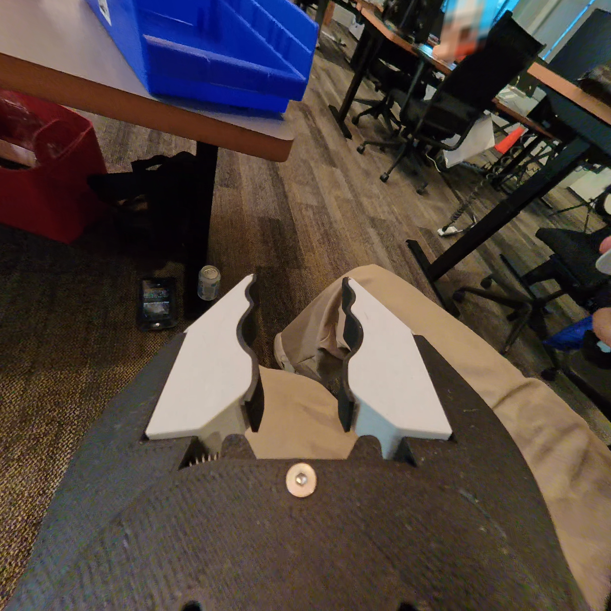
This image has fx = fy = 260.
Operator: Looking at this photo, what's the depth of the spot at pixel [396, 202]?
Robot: 6.4 ft
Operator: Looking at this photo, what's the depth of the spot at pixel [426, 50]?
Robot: 6.0 ft
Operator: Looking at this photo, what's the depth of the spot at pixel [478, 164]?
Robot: 11.7 ft
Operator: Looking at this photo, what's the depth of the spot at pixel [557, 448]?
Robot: 0.8 ft
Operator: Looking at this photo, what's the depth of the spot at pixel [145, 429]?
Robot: 0.2 ft
